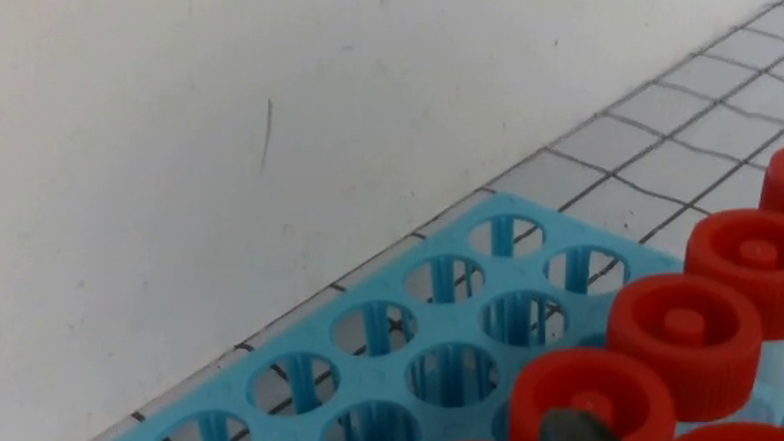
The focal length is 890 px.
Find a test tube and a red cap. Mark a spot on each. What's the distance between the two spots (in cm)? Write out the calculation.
Test tube: pixel (604, 384), depth ≈ 16.6 cm
Red cap: pixel (689, 327), depth ≈ 17.5 cm
Gap in the image plane ≈ 2.1 cm
Depth gap = 17.5 - 16.6 = 0.9 cm
Straight-line distance = sqrt(gap in the image plane^2 + depth gap^2) = sqrt(2.1^2 + 0.9^2) = 2.3 cm
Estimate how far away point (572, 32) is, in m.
0.433
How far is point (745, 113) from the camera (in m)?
0.460
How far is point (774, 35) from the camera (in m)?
0.537
